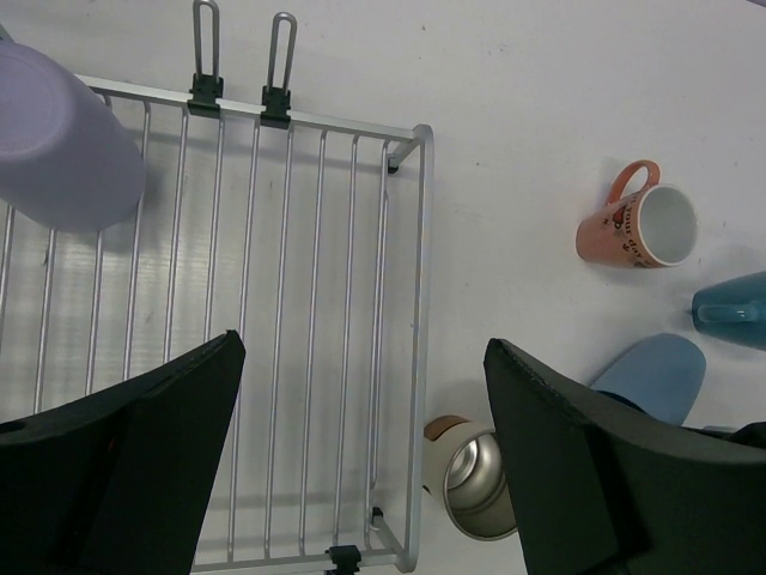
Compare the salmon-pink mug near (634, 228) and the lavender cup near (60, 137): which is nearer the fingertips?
Considering the salmon-pink mug near (634, 228) and the lavender cup near (60, 137), the one nearest the gripper tips turns out to be the lavender cup.
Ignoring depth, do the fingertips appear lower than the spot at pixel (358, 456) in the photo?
No.
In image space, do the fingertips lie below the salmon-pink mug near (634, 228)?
Yes.
